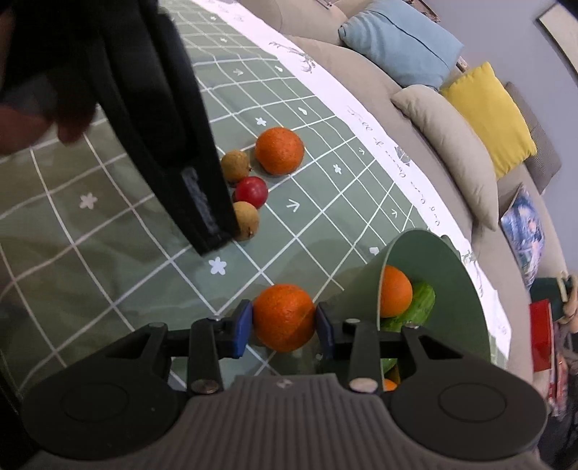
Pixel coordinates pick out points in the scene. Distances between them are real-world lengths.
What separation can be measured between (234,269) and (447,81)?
1.171 meters

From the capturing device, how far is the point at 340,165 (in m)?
0.329

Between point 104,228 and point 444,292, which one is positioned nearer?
point 104,228

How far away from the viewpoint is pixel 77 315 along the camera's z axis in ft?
0.398

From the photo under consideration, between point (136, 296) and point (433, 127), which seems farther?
point (433, 127)

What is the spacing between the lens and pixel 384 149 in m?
0.448

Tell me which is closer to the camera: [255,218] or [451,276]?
[255,218]

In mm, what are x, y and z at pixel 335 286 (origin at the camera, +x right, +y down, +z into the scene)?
(44, 39, 239)

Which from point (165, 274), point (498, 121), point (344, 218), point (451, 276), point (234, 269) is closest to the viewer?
point (165, 274)

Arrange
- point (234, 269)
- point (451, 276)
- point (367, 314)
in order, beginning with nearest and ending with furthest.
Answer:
point (367, 314) → point (234, 269) → point (451, 276)

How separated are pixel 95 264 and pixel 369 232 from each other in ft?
0.889

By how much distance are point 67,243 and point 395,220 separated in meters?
0.365

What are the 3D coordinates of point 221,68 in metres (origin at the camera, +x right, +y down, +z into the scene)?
(-0.085, -0.229, 0.295)

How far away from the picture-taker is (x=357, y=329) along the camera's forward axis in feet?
0.298

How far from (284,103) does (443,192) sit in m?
0.426

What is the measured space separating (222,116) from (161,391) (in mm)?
267

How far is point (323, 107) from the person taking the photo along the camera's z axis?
389 millimetres

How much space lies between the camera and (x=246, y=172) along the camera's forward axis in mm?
217

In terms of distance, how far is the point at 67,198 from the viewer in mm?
142

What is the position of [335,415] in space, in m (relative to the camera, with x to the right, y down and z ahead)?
(0.010, 0.034, 0.046)

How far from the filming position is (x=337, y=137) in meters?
0.360

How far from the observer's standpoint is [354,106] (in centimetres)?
46.9

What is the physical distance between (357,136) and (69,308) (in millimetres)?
430
